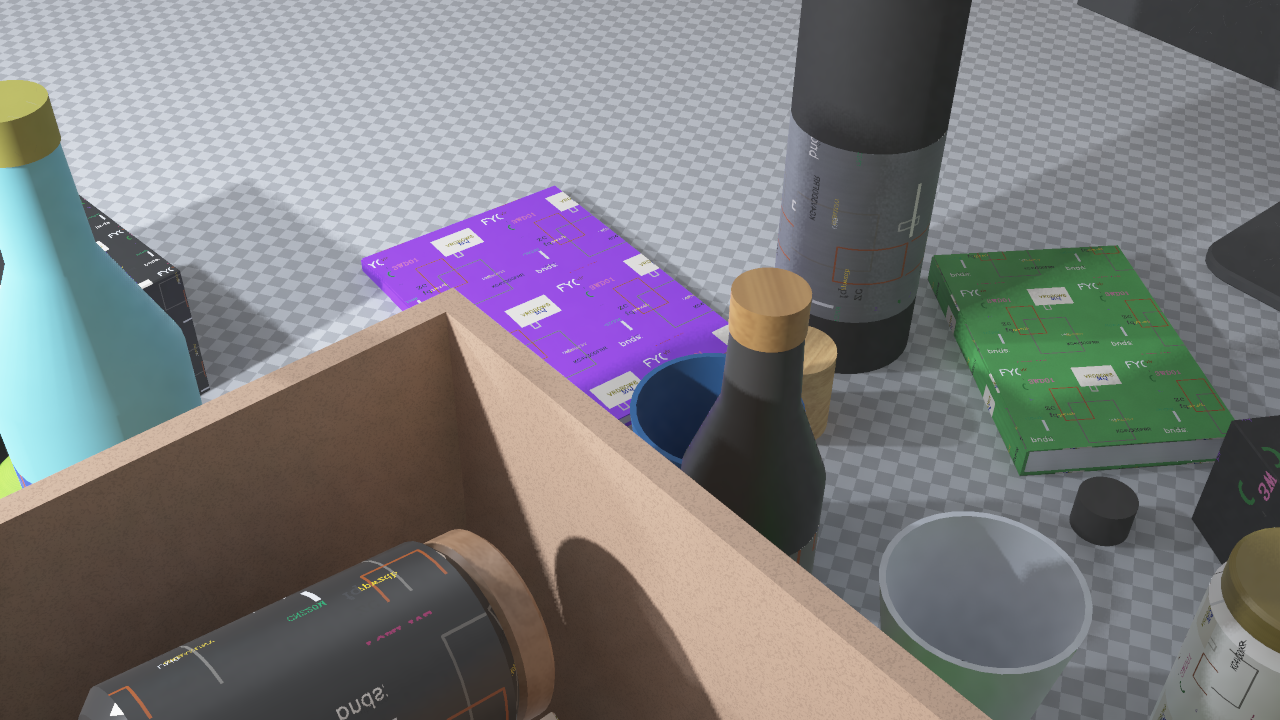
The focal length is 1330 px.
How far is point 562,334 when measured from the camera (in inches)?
32.39

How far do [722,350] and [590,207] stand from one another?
0.623 feet

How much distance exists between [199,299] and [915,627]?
0.50m

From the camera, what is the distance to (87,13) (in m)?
1.17

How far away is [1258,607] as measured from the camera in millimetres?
509

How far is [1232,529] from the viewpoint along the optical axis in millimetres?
686

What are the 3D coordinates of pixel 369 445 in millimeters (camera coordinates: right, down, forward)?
(-103, 33, 506)

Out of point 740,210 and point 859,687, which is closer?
point 859,687

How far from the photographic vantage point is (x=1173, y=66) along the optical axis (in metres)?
1.13

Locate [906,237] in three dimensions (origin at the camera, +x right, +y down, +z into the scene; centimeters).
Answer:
(15.1, -7.0, 75.6)

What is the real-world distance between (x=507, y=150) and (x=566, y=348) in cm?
25.1

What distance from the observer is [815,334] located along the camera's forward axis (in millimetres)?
757

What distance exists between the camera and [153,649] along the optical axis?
48.4cm

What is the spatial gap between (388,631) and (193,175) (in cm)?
64.7

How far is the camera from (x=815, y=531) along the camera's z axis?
556 millimetres

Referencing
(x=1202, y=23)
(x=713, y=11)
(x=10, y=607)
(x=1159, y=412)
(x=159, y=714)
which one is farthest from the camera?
(x=713, y=11)

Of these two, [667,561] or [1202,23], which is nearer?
[667,561]
